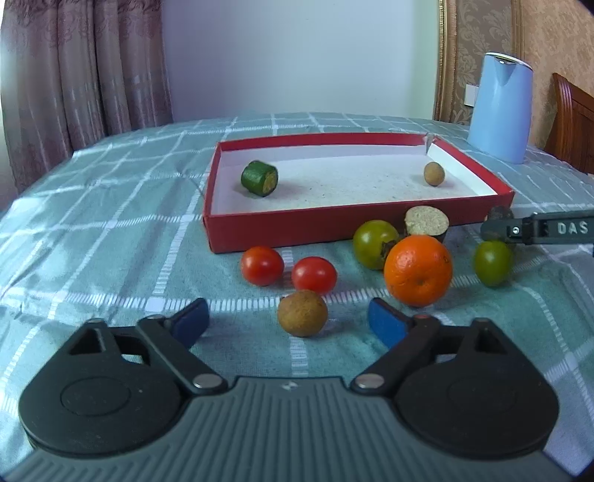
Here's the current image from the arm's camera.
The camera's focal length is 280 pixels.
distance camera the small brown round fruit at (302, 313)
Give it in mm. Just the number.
136
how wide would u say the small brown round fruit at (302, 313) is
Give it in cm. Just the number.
2.6
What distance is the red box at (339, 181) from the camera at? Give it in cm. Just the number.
30.1
